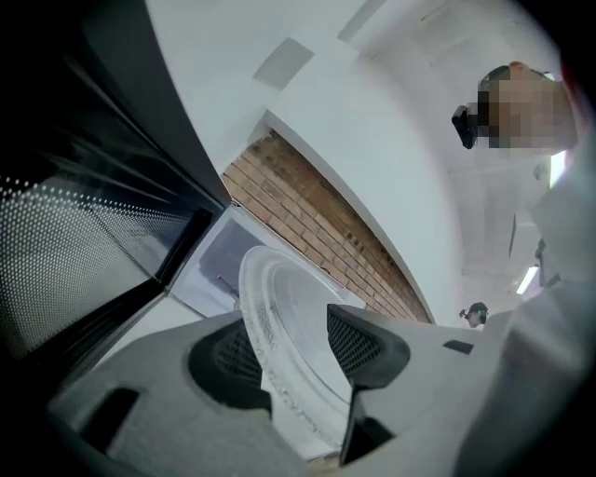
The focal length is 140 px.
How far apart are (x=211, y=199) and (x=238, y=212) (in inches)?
4.01

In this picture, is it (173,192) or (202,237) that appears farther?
(202,237)

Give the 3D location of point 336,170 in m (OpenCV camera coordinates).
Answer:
(0.178, -0.302, 0.588)

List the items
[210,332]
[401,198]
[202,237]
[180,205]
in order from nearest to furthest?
[210,332], [180,205], [202,237], [401,198]

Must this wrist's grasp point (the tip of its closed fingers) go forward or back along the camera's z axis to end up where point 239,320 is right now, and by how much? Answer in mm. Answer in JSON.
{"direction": "back", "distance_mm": 28}

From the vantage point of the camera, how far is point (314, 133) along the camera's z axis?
0.535m

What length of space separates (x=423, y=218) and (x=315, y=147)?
3.116 ft

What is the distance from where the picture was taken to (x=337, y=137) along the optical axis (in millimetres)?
569

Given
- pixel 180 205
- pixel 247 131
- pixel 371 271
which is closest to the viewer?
pixel 180 205

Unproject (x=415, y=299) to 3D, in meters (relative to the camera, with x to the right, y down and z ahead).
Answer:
(1.290, 0.687, 1.187)

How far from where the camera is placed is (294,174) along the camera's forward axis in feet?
2.256

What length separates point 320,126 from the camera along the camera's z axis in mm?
539

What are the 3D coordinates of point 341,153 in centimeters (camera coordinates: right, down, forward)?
(20.5, -38.9, 58.3)

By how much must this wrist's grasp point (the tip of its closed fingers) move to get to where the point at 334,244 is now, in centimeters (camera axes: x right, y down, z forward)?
(20.4, -0.8, 67.0)

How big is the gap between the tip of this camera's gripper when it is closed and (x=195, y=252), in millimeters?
246

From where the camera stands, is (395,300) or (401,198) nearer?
(401,198)

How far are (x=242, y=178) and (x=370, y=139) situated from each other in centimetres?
70.2

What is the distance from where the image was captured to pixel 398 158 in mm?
705

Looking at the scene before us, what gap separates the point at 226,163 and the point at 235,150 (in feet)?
0.229

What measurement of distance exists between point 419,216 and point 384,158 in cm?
51.3

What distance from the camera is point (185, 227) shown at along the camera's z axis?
173 mm

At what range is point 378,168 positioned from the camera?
0.657 m

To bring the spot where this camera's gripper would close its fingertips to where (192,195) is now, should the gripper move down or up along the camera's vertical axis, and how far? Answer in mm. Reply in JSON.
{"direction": "up", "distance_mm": 96}

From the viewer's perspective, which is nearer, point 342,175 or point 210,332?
point 210,332

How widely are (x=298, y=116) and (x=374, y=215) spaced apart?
23.62 inches

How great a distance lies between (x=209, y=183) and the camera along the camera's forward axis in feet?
0.409

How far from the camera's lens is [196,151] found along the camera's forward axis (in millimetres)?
79
